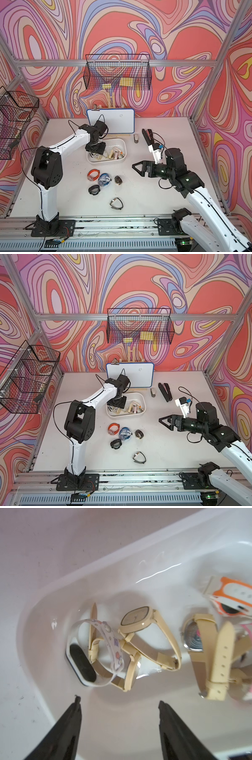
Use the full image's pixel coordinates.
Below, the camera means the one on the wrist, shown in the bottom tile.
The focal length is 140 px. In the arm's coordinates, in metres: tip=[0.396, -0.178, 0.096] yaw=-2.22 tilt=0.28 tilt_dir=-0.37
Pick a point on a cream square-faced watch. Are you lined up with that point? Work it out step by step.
Cream square-faced watch: at (135, 619)
Where the gripper would land: (122, 672)
Offset right in the image ≈ 0.013 m
Offset up in the image ≈ 0.052 m
Image right, in the arm's axes = (cos(yaw), sin(yaw)) = (cos(-2.22), sin(-2.22)) = (-0.605, -0.797)
Image up, in the arm's axes = (-sin(yaw), cos(yaw)) = (0.797, -0.605)
Move = offset right × image right + offset up × image up = 0.013 × (-0.605, -0.797) + 0.052 × (0.797, -0.605) = (0.034, -0.042) m
Target = tip + move = (0.396, -0.178) + (0.034, -0.042) = (0.430, -0.220) m
Distance to move = √(0.034² + (-0.042)²) = 0.054 m
Lined up (within 0.02 m)? 0.054 ≥ 0.02, so no
